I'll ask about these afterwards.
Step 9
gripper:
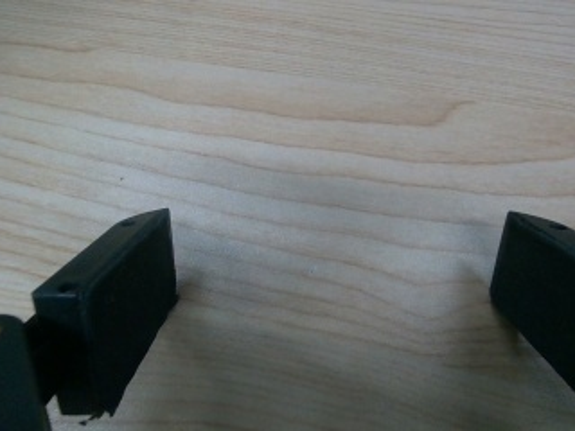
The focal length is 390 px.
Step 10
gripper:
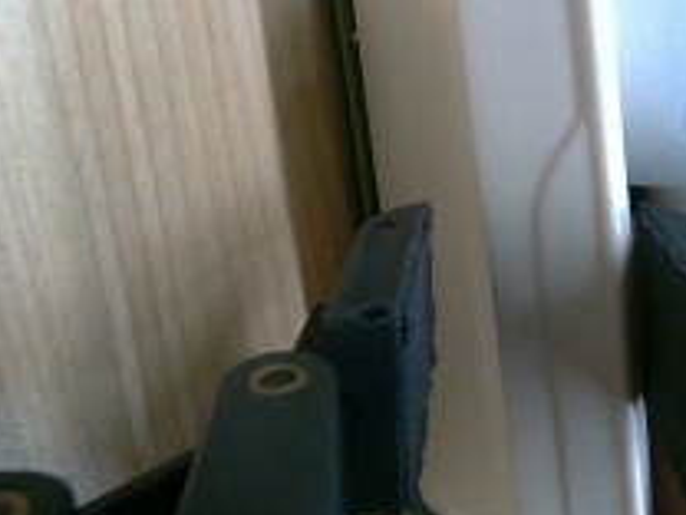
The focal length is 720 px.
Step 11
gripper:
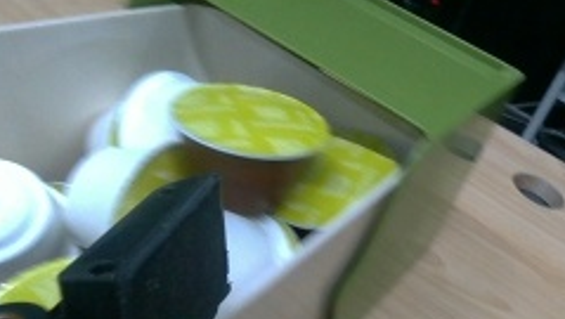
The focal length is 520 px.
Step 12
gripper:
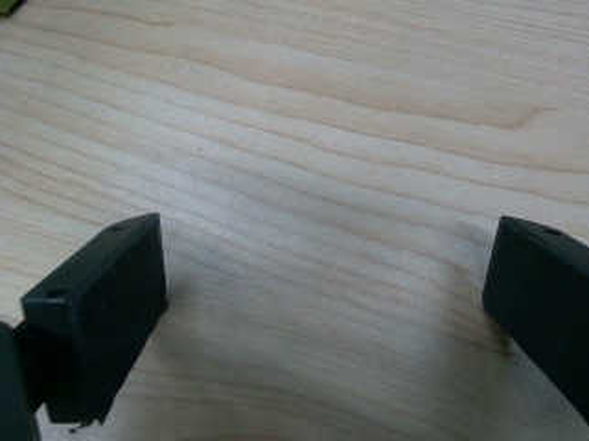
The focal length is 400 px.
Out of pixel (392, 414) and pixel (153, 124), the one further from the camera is pixel (153, 124).
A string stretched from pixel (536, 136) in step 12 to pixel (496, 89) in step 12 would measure 2.2 cm.
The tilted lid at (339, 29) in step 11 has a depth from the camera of 24.7 cm.
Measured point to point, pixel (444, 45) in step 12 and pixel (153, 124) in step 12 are 10.6 cm apart.
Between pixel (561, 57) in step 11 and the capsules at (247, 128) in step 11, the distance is 196.7 cm.
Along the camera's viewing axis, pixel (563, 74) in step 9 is 13.3 cm out.
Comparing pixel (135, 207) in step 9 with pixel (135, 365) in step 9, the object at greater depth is pixel (135, 207) in step 9.
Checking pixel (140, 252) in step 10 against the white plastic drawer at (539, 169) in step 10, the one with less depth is the white plastic drawer at (539, 169) in step 10.
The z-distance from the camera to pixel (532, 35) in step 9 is 14.2 cm.
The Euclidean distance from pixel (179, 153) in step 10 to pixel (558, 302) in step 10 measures 6.0 cm.
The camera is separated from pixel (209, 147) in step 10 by 11.6 cm.
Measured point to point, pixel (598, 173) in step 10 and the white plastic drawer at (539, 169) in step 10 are 0.7 cm apart.
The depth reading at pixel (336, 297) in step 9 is 9.9 cm.
